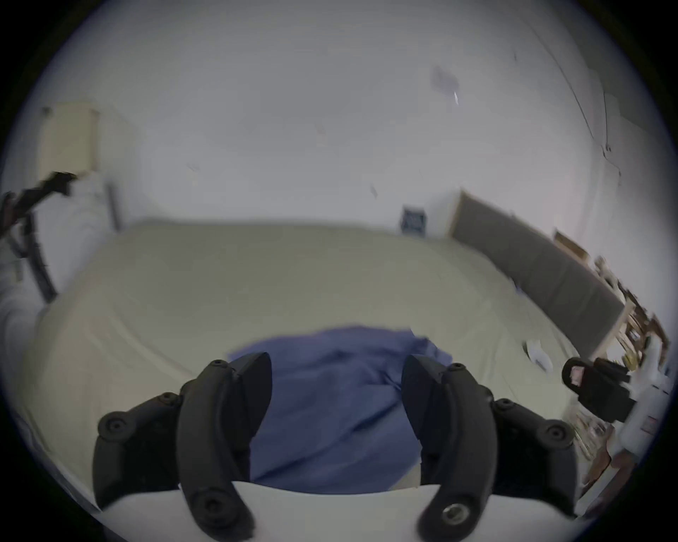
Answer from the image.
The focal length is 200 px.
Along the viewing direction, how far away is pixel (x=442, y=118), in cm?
83.2
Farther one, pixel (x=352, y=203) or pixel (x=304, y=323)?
pixel (x=352, y=203)
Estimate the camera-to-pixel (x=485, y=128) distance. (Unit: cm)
87.9
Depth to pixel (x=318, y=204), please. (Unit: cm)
100.0
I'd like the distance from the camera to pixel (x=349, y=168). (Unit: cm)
93.0
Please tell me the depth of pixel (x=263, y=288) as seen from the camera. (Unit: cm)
47.8
